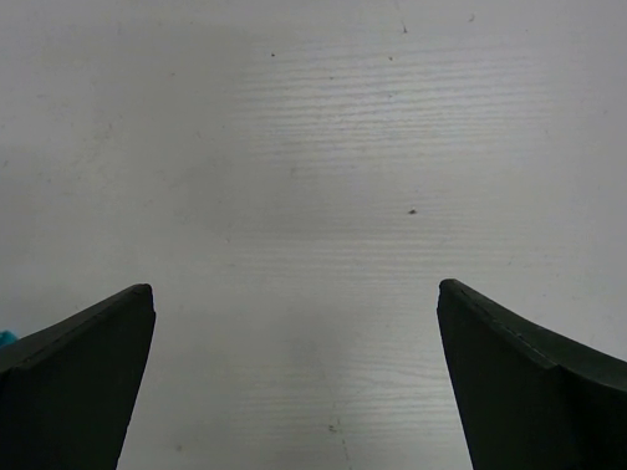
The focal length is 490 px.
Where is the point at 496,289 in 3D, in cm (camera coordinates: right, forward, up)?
(10.4, 27.8, -3.1)

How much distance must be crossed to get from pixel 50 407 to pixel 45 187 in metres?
0.221

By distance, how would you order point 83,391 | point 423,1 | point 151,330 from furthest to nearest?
point 423,1 > point 151,330 > point 83,391

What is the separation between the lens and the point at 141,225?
0.278 m

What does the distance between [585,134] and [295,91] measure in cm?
16.5

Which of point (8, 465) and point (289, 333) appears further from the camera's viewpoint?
point (289, 333)

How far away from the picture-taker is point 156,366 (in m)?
0.282

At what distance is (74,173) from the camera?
0.910 feet

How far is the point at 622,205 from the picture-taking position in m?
0.275

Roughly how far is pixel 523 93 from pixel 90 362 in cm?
25.8

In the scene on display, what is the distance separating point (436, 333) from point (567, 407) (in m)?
0.211

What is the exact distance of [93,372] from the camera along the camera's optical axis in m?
0.110

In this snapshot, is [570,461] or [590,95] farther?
[590,95]

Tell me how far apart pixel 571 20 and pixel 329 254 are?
189 millimetres

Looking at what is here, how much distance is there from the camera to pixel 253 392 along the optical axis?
0.282 meters

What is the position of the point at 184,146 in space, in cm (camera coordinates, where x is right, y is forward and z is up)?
(-7.3, 27.6, 5.0)

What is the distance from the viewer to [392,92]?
0.899 feet

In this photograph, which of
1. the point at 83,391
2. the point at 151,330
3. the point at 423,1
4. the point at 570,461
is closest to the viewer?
the point at 570,461

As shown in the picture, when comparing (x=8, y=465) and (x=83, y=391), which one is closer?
(x=8, y=465)

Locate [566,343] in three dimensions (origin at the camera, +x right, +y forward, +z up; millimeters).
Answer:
(48, 94, -21)

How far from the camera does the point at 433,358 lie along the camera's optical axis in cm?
28.0

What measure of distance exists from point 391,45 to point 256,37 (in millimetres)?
75

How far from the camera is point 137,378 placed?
0.136m
